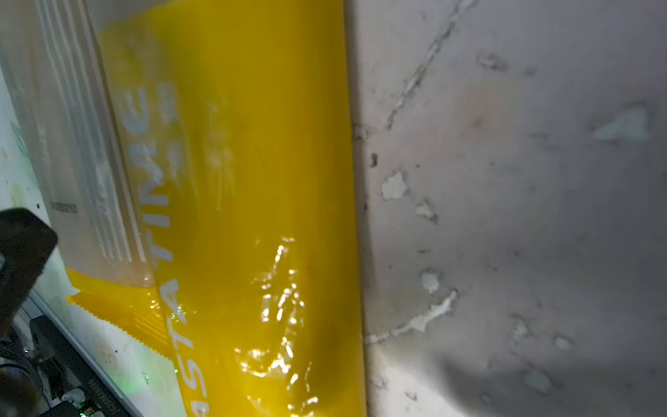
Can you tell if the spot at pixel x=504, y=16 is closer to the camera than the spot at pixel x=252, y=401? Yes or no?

yes

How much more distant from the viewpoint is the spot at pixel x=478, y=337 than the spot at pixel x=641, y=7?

2.8 centimeters

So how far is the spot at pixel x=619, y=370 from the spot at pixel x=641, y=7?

6.6 centimeters

